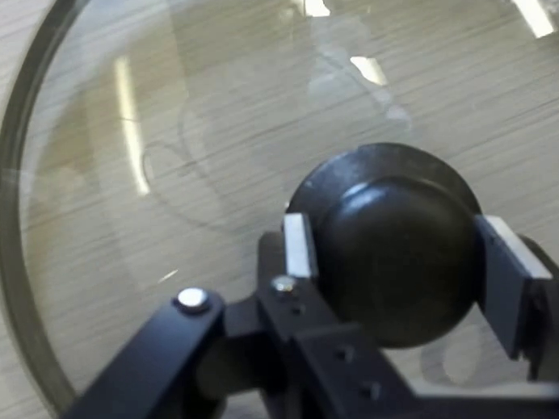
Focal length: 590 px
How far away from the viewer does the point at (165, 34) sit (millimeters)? 203
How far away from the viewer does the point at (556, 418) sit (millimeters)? 93
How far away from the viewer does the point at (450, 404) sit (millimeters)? 96
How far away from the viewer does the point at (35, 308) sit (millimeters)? 212
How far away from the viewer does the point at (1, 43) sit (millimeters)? 202
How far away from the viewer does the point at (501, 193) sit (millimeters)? 212
